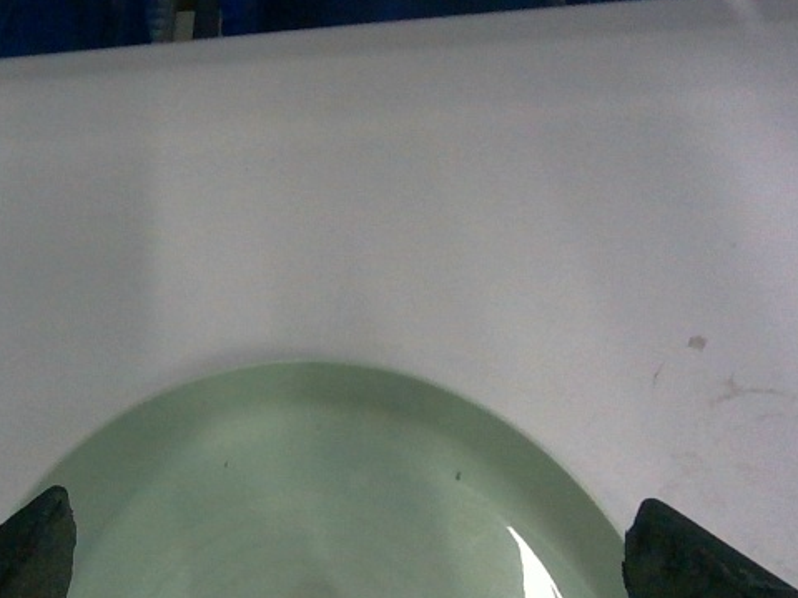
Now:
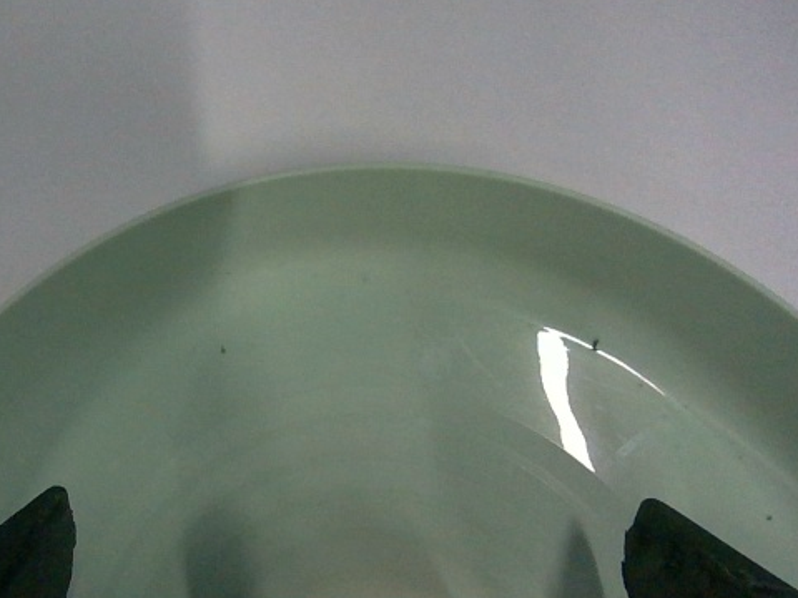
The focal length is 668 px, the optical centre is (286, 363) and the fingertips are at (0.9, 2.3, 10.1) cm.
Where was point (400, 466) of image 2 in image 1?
[331, 545]
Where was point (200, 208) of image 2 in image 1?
[215, 379]
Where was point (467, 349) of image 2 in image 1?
[378, 474]
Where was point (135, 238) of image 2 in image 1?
[173, 394]
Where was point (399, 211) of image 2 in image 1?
[339, 388]
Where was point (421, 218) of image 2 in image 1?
[352, 393]
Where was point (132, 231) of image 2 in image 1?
[171, 390]
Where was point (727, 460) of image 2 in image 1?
[532, 553]
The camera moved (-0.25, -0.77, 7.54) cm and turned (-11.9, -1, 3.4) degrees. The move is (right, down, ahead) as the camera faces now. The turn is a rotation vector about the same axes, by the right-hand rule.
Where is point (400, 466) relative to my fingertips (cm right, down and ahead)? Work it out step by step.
Same point in image 1: (331, 545)
Lens distortion: small
Corrected for the turn = (331, 545) rotated by (11.9, 1, -3.4) degrees = (347, 399)
Disparity in y = 399 - 466 = -67 px
Pixels from centre = 399 - 363 = 36 px
Depth = (focal length · move down - pixels from centre · move ahead) / disparity = (668 · (-0.77) - 36 · 7.54) / (-67) = (-514.36 - 271.44) / (-67) = -785.8 / (-67) = 11.7 cm
Right of the camera = (x - centre x) · depth / focal length = (400 - 286) · 11.7 / 668 = 2.0 cm
Down from the camera = (y - centre y) · depth / focal length = (466 - 363) · 11.7 / 668 = 1.8 cm
Offset = (right, down, depth) - fingertips = (2.0, 1.8, 11.7) - (0.9, 2.3, 10.1) = (1.1, -0.5, 1.6) cm
Between the fingers? no
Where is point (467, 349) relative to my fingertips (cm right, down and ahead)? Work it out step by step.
Same point in image 1: (378, 474)
Lens distortion: small
Corrected for the turn = (378, 474) rotated by (11.9, 1, -3.4) degrees = (391, 328)
Disparity in x = 391 - 467 = -76 px
Pixels from centre = 391 - 286 = 105 px
Depth = (focal length · move right - pixels from centre · move ahead) / disparity = (668 · (-0.25) - 105 · 7.54) / (-76) = (-167 - 791.7) / (-76) = -958.7 / (-76) = 12.6 cm
Right of the camera = (x - centre x) · depth / focal length = (467 - 286) · 12.6 / 668 = 3.4 cm
Down from the camera = (y - centre y) · depth / focal length = (349 - 363) · 12.6 / 668 = -0.3 cm
Offset = (right, down, depth) - fingertips = (3.4, -0.3, 12.6) - (0.9, 2.3, 10.1) = (2.5, -2.6, 2.5) cm
Between the fingers? no
